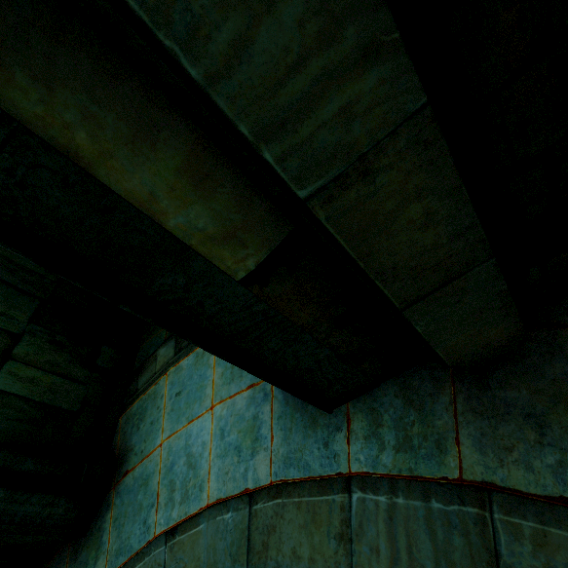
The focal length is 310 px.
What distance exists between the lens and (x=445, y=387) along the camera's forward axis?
207cm

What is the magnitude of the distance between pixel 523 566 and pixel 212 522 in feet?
7.43

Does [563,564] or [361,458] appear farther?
[361,458]

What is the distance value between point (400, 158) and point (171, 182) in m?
0.82

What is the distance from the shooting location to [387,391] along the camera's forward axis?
2318 mm

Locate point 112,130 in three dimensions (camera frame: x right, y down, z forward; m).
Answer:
(-0.56, -0.51, 1.04)

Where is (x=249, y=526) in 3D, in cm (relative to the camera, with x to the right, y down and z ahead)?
(-26, 189, 247)

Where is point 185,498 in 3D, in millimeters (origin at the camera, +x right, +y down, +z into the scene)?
(-942, 2068, 3074)

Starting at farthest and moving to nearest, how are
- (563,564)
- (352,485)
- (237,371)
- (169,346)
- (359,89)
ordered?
(169,346) > (237,371) > (352,485) > (563,564) > (359,89)

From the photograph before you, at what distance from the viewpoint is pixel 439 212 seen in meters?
1.18

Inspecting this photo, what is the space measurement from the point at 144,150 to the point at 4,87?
39 cm

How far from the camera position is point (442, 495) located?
1780 millimetres

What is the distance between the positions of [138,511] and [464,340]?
371cm

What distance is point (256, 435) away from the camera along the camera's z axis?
291cm

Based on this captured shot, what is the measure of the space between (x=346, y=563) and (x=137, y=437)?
3.26 m

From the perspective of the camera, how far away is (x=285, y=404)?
2.88 meters

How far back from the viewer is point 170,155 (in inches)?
43.8

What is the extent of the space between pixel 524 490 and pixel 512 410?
15.4 inches

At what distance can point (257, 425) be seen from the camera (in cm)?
297

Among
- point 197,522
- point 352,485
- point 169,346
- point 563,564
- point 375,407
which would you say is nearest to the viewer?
point 563,564

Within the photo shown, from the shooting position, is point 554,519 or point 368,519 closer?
point 554,519

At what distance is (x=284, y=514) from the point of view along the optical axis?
233cm

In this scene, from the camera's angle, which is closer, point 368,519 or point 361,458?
point 368,519
